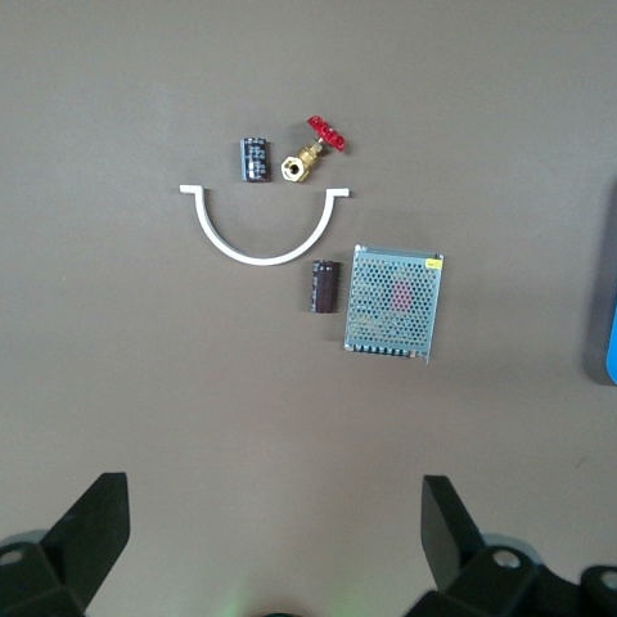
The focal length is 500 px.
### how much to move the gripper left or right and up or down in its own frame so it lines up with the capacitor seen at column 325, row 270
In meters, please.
The gripper should go 0.033 meters right and 0.076 meters up.

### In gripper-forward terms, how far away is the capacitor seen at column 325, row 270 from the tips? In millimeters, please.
431 millimeters in the pointing direction.

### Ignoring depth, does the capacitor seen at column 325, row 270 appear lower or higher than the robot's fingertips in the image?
The capacitor seen at column 325, row 270 is higher in the image.

